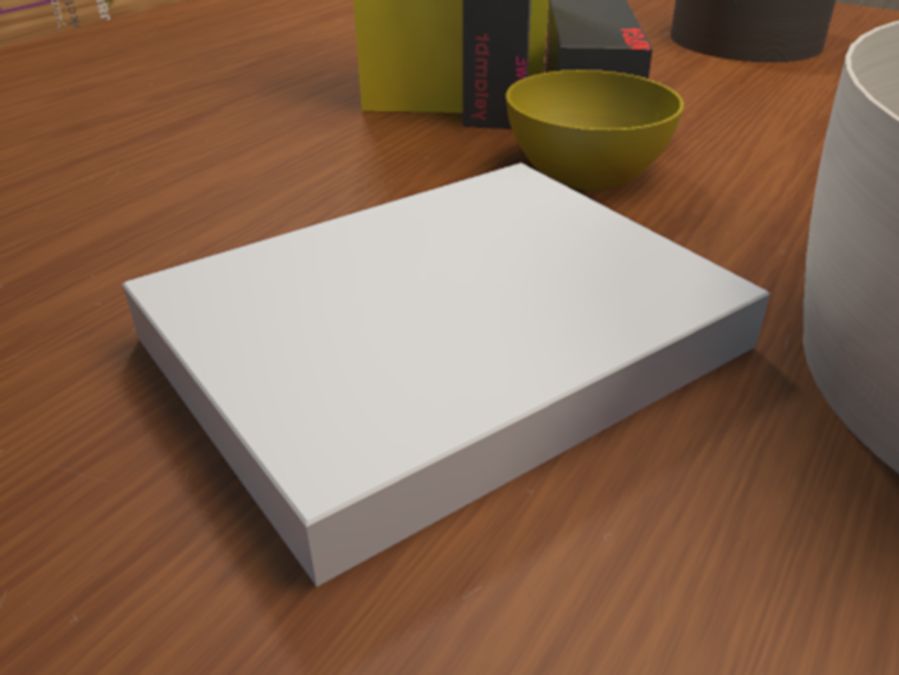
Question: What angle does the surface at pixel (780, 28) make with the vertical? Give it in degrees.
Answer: 0°

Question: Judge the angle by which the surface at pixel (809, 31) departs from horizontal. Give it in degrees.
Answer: 90°

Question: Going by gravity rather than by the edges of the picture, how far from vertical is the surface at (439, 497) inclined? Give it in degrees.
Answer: 0°

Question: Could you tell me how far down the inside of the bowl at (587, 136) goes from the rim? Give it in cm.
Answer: 3.1cm

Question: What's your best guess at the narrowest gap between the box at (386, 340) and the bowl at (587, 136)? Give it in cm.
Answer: 1.9cm

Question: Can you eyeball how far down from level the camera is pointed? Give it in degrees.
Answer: 35°

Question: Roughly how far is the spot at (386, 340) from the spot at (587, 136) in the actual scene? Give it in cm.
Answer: 15.9cm

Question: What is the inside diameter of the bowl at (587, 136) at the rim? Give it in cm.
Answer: 8.0cm

